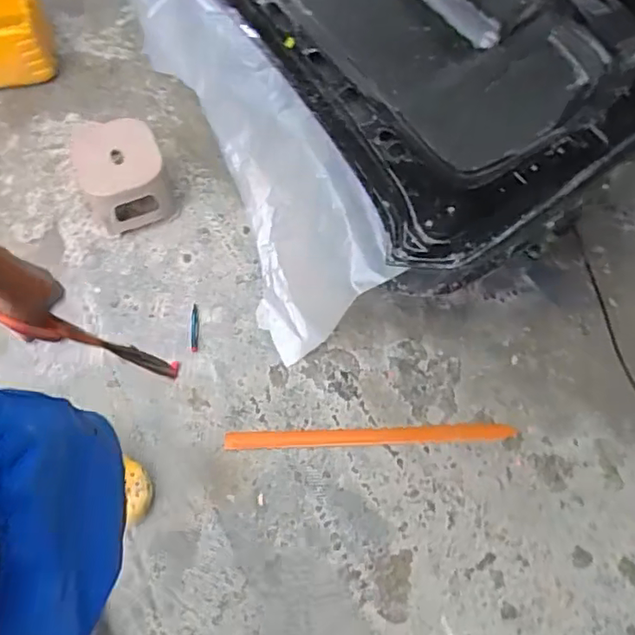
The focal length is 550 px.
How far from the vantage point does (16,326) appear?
568mm

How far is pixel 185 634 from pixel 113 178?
1141 mm

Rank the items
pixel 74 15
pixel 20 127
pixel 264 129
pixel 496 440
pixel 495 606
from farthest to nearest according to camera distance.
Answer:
pixel 74 15 > pixel 20 127 > pixel 264 129 > pixel 496 440 > pixel 495 606

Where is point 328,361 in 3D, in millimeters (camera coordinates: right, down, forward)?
(26, 108, 1431)

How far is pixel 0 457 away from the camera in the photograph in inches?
18.18

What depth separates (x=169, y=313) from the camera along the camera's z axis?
1.470 meters

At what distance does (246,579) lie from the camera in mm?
1228

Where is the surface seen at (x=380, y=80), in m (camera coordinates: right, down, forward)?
(0.188, -0.713, 1.606)

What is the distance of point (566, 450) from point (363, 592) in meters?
0.573

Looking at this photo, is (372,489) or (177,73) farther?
(177,73)

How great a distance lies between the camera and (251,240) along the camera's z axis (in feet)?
5.073

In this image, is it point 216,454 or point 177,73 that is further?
point 177,73

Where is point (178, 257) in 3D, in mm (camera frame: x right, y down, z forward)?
(-394, -172, 1530)

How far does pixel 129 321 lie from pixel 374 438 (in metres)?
0.705

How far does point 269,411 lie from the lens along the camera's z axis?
1378 millimetres

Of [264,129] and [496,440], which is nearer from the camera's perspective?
[496,440]

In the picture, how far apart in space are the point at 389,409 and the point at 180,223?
0.775 metres

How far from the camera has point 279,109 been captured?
149.1 centimetres

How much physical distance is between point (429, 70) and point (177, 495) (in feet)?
4.251

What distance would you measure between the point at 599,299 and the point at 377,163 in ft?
2.440

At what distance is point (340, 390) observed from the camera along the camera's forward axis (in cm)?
140.3

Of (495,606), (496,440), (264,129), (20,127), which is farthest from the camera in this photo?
(20,127)

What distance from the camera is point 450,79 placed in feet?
5.004
